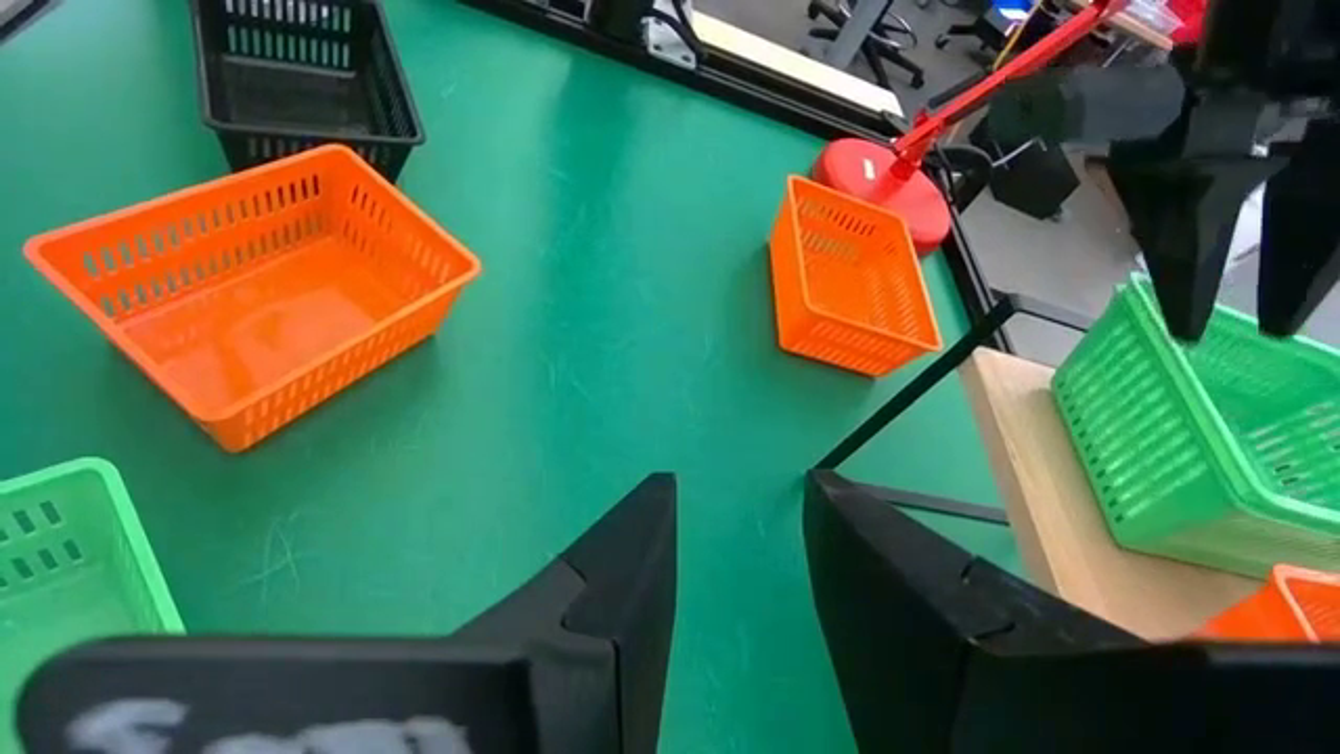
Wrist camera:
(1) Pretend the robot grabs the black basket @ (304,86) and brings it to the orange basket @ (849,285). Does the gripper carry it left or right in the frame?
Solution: right
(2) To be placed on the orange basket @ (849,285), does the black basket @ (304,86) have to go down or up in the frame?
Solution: down
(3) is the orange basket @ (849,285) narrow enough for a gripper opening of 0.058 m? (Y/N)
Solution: N
